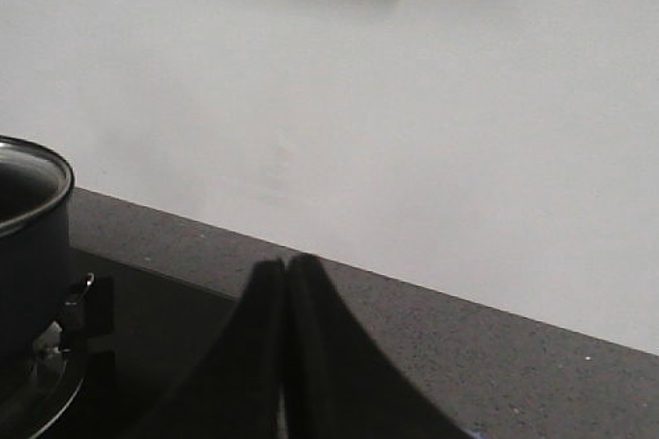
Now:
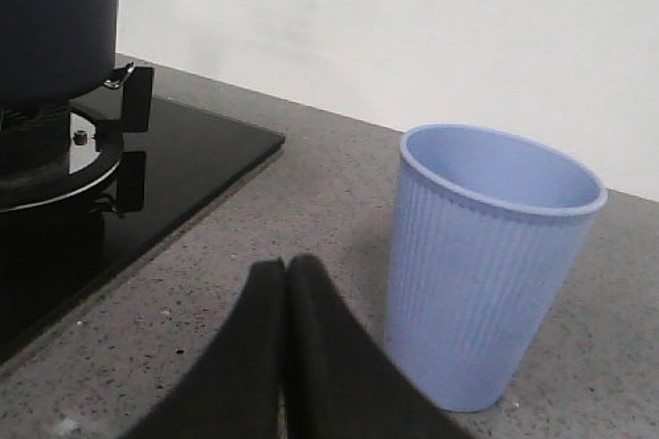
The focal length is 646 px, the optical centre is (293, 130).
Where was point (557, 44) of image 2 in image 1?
[530, 196]
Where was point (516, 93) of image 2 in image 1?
[494, 242]
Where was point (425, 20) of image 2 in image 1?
[396, 170]
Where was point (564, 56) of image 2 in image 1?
[538, 208]
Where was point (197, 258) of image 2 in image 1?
out of view
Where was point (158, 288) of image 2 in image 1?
out of view
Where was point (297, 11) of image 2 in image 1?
[269, 158]
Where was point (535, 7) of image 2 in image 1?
[504, 159]
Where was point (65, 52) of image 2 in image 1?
[9, 315]
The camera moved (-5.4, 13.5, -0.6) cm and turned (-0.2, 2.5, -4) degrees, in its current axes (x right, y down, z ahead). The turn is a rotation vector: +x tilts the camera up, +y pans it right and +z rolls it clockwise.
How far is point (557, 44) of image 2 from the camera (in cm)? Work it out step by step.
Match in image 1: (530, 196)
Lens distortion: small
Corrected for the turn = (530, 196) rotated by (0.2, -2.5, 4) degrees = (493, 208)
Shift in y = 208 - 44 = 164 px
Pixels from centre = 208 - 130 = 78 px
Depth = (focal length · move down - pixels from centre · move ahead) / shift = (646 · 13.5 - 78 · (-0.6)) / 164 = (8721 - (-46.8)) / 164 = 8767.8 / 164 = 53.5 cm
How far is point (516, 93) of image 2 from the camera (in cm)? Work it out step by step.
Match in image 1: (494, 242)
Lens distortion: small
Corrected for the turn = (494, 242) rotated by (0.2, -2.5, 4) degrees = (455, 251)
Shift in y = 251 - 93 = 158 px
Pixels from centre = 251 - 130 = 121 px
Depth = (focal length · move down - pixels from centre · move ahead) / shift = (646 · 13.5 - 121 · (-0.6)) / 158 = (8721 - (-72.6)) / 158 = 8793.6 / 158 = 55.7 cm
